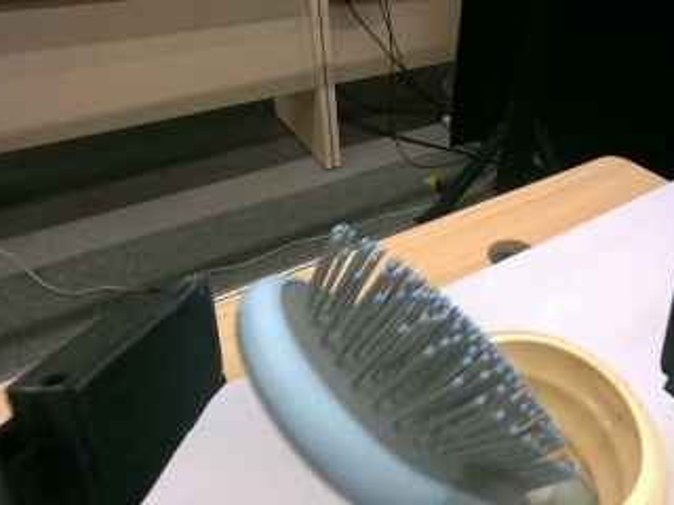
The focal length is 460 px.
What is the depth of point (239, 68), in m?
1.398
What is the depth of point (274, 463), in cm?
26.4
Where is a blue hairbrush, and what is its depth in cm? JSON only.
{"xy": [380, 388], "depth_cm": 9.1}
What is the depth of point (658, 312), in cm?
36.1
